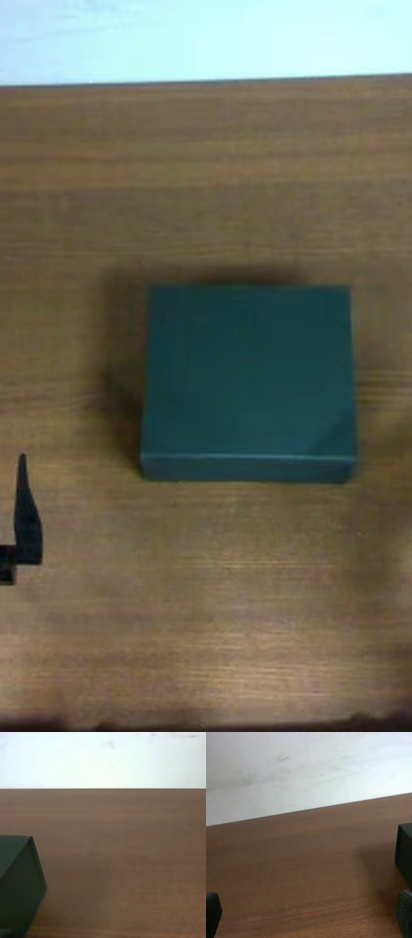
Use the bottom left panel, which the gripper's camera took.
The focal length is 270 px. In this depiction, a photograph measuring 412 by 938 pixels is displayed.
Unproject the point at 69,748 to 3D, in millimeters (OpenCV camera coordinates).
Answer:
(-67, -184, 603)

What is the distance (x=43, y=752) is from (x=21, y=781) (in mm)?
91

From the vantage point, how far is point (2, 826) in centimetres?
51.7

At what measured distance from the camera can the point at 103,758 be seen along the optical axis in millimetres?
603

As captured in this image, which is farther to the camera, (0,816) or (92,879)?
(0,816)

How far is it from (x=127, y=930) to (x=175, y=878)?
10.4 centimetres

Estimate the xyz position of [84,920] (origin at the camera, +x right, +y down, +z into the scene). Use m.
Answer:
(-0.020, 0.097, 0.314)

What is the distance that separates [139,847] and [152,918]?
0.143 meters

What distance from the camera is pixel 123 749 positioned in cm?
58.6

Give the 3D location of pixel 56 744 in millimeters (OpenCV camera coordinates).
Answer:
(-94, -191, 602)

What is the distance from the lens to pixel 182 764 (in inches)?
22.88

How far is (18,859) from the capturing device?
0.293 meters

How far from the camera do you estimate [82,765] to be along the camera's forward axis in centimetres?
61.8

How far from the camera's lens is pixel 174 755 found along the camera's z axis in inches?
22.65

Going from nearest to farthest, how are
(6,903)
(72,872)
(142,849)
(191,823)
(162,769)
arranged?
(6,903) < (72,872) < (142,849) < (191,823) < (162,769)

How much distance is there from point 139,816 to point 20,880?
0.275m

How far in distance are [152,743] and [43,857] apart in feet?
1.084

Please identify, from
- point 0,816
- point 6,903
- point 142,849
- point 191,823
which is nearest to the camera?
point 6,903

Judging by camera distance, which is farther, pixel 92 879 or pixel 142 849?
pixel 142 849

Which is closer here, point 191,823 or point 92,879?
point 92,879

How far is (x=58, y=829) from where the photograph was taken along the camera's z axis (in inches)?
19.34

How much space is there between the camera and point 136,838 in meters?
0.446

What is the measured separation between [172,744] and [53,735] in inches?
9.78
